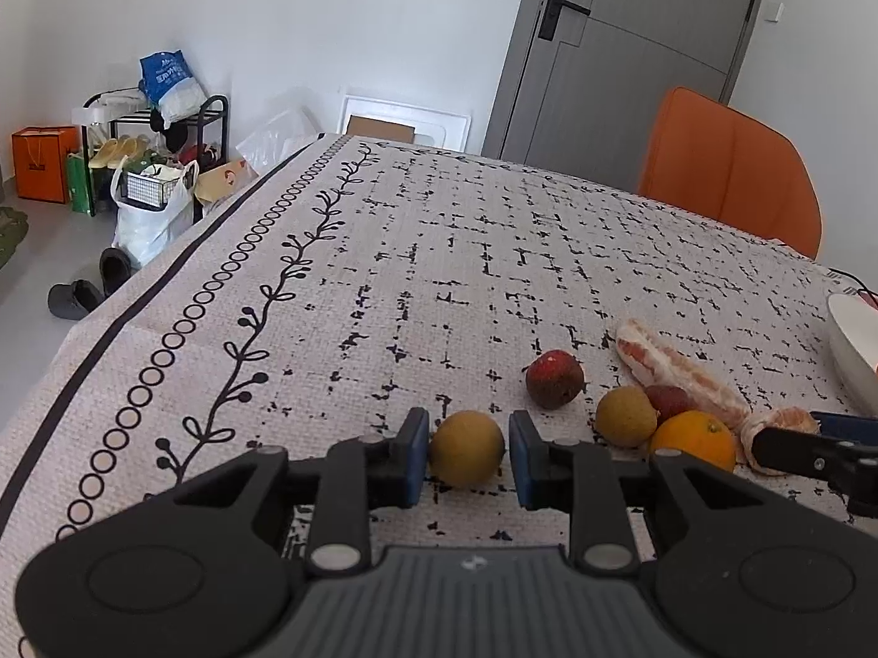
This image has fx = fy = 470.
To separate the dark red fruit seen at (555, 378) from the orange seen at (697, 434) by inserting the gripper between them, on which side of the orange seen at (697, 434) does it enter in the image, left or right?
left
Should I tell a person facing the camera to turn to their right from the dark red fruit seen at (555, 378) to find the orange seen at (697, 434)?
no
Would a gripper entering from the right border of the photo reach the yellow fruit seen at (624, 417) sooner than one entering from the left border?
yes
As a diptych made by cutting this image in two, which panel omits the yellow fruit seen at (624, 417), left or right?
left
